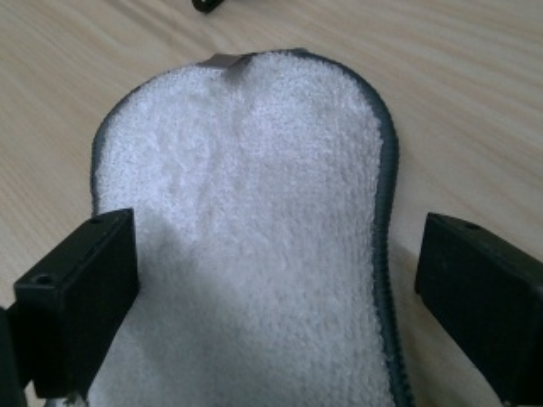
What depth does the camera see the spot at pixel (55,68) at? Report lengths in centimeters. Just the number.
15.5
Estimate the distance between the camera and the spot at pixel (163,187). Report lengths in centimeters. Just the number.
10.7
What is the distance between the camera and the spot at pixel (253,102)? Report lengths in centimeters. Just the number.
11.6
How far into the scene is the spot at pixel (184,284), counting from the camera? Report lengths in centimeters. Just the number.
9.4
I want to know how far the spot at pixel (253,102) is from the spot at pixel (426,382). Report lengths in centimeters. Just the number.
9.3
